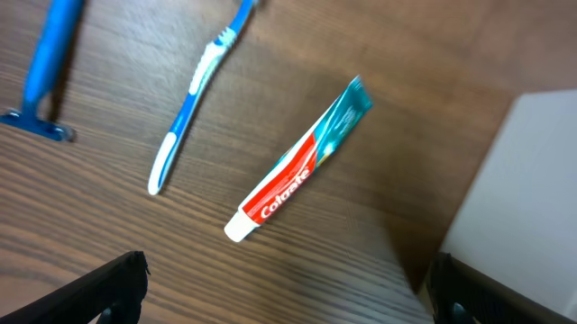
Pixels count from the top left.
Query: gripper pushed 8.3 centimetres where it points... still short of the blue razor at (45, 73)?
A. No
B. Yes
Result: B
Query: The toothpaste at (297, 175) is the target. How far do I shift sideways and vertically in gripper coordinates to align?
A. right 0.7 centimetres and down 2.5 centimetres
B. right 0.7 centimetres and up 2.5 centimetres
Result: A
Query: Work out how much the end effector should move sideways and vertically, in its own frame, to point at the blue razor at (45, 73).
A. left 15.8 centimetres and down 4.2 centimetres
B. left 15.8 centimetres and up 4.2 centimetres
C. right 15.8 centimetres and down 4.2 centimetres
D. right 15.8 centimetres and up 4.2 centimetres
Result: B
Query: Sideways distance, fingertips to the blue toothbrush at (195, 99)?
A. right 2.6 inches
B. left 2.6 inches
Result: B
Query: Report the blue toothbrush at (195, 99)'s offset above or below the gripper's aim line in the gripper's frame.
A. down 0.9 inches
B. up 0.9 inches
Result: B
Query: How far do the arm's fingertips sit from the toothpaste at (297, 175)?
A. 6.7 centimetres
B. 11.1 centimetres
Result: B
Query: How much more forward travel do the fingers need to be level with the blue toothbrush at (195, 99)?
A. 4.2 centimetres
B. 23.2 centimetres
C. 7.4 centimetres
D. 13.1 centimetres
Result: D
